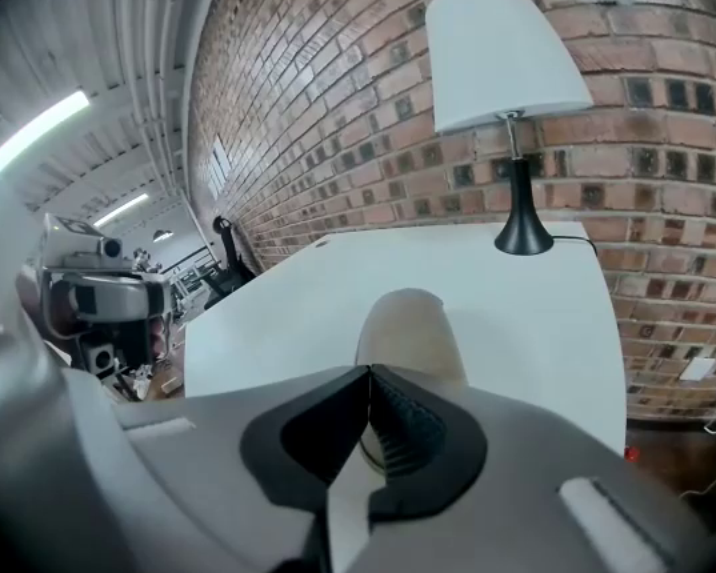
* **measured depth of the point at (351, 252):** 52 centimetres
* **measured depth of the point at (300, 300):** 40 centimetres
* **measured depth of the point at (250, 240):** 179 centimetres
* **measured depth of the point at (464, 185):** 37 centimetres
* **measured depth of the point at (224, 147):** 111 centimetres
